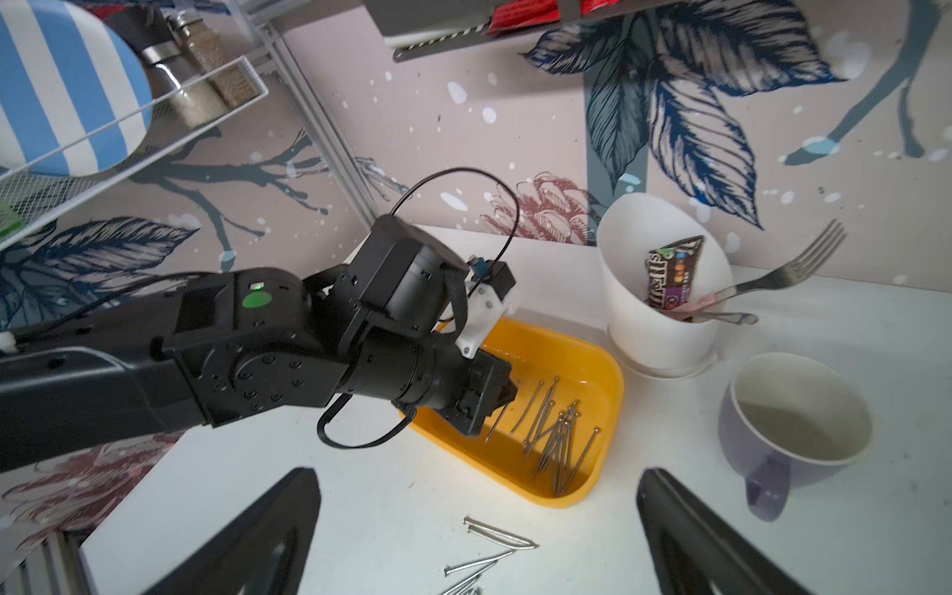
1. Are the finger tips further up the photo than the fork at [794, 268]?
No.
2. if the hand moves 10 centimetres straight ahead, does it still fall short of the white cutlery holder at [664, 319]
yes
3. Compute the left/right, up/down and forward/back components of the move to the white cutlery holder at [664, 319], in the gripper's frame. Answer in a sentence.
Move the gripper 16.5 centimetres right, 6.4 centimetres down and 19.6 centimetres forward.
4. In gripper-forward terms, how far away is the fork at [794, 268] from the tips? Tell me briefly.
20.4 centimetres forward.
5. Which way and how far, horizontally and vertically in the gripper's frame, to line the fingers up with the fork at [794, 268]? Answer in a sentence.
The sideways and vertical offset from the gripper's axis to the fork at [794, 268] is 27.0 centimetres right and 2.2 centimetres down.
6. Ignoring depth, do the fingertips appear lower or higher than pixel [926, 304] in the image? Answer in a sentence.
The fingertips are lower in the image.
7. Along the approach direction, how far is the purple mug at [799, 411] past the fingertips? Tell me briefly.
15.8 centimetres or so.
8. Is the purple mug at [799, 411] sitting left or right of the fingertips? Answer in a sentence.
I'm going with right.
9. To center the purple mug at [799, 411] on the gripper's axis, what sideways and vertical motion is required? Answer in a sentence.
In gripper coordinates, pointing the fingers straight at the purple mug at [799, 411] calls for a shift of 27.9 centimetres right and 12.7 centimetres down.
